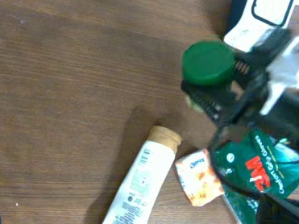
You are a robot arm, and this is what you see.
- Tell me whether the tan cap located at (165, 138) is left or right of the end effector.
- That's right.
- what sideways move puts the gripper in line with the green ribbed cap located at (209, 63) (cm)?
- Estimate: 10.2 cm to the right.
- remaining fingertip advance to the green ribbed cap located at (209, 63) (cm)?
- Looks like 26.0 cm.
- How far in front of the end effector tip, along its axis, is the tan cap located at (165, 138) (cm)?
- About 25.0 cm.
